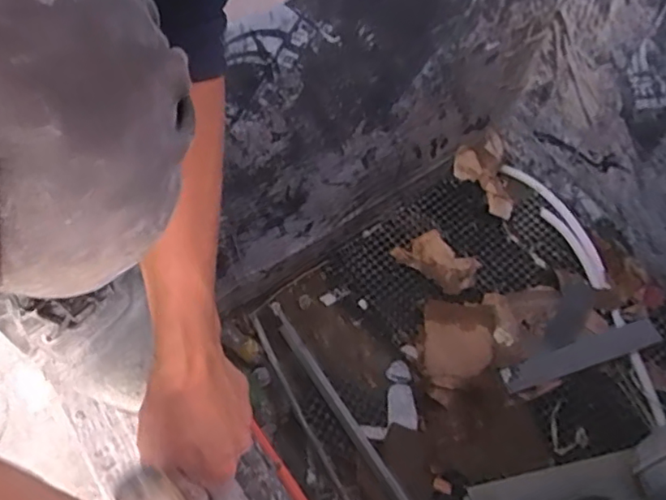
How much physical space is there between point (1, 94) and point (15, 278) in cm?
5.7

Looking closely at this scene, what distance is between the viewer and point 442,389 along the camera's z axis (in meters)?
1.60

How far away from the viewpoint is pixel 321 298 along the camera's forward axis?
1822 millimetres

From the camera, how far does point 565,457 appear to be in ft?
5.10

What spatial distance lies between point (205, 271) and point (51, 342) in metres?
0.18

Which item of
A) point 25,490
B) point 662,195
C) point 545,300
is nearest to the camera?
point 25,490

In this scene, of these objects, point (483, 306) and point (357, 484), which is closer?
point (357, 484)

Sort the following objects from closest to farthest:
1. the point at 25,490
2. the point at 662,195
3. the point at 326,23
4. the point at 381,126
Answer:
the point at 25,490 < the point at 326,23 < the point at 381,126 < the point at 662,195

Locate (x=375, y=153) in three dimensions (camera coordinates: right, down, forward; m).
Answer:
(0.110, -0.256, 1.543)

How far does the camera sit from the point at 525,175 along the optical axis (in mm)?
2019

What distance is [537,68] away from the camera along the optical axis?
1734 mm

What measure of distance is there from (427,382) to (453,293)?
29.9 cm

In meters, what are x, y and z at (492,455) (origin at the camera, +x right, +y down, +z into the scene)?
(0.421, 0.544, 1.567)

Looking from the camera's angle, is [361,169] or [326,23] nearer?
[326,23]

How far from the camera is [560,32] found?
1.60 meters

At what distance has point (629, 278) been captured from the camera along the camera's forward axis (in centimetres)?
175.8

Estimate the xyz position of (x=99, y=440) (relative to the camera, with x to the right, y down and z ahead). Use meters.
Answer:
(-0.200, 0.163, 0.487)

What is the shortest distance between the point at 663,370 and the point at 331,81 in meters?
1.30

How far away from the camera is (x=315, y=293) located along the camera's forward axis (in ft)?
5.99

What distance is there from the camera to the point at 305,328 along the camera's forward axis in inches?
70.04

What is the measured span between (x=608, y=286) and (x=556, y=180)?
1.244 ft

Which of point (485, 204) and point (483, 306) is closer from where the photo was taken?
point (483, 306)

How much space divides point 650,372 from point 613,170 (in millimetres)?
583
